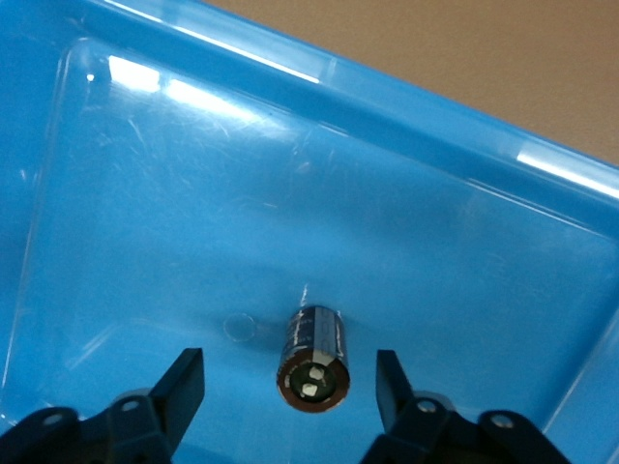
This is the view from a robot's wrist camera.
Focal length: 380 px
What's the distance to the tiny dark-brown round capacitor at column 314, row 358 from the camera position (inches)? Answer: 5.9in
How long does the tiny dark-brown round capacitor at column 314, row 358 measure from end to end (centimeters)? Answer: 4.9cm
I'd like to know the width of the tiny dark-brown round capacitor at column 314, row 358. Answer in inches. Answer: 1.1in
